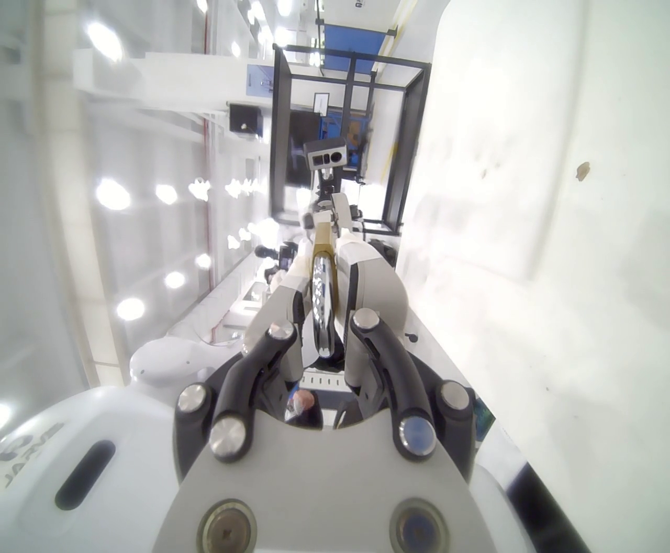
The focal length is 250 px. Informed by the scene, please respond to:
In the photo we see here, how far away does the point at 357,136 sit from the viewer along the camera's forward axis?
4.152 m

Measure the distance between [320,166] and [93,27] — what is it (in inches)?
186.11

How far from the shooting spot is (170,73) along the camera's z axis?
3.621 m

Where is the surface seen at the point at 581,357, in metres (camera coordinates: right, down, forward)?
(0.183, 0.068, 0.175)

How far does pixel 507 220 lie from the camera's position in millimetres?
269

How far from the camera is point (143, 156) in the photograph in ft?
12.817

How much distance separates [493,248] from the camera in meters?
0.287

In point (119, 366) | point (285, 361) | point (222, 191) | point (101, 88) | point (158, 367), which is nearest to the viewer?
point (285, 361)

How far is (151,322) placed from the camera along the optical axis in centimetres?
444.2

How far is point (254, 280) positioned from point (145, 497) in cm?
621.7

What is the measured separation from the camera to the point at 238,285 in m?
5.989

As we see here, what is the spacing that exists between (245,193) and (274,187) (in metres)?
4.909

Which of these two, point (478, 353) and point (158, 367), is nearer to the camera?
point (478, 353)

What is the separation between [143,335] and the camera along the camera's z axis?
430.6 centimetres

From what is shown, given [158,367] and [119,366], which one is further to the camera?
[119,366]

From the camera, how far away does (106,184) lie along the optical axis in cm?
350.5

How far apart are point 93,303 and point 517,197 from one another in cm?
515.5

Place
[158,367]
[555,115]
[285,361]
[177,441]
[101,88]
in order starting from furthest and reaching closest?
[101,88] → [158,367] → [555,115] → [285,361] → [177,441]

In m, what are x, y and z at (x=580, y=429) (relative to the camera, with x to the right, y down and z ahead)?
(0.178, 0.119, 0.166)

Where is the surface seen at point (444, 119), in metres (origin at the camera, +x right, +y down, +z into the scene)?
(0.194, -0.258, 0.437)

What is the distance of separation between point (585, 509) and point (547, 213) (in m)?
0.227

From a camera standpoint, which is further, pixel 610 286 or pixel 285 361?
pixel 610 286

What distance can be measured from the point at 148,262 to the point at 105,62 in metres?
2.988
